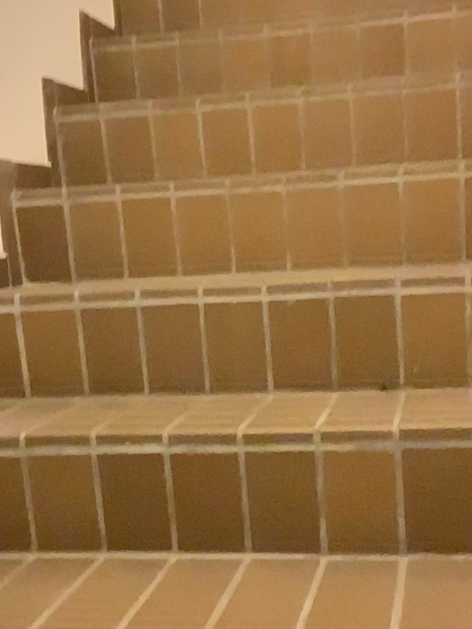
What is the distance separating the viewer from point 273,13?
8.93 ft

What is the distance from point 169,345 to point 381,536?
19.9 inches

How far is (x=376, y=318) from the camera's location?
1.74m

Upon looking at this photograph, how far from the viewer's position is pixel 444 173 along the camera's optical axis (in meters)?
2.07

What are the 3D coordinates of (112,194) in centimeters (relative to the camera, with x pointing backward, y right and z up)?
(-211, -24, 23)

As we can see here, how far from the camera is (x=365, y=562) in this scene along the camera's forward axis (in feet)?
4.81

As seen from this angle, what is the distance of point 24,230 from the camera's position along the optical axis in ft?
6.89

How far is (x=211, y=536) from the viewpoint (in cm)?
153

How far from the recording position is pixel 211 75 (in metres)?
2.51

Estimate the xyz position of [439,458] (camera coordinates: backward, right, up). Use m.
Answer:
(-1.48, 0.27, -0.19)

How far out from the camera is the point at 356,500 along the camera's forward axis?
58.5 inches

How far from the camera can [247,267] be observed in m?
1.95

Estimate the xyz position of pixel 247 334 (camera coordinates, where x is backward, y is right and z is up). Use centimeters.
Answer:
(-177, 2, -3)
